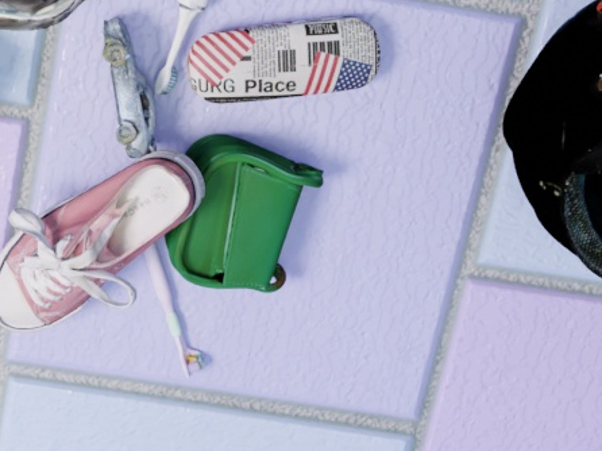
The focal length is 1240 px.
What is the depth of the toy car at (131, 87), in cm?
103.7
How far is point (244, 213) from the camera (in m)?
1.034
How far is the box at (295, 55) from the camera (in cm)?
104.4
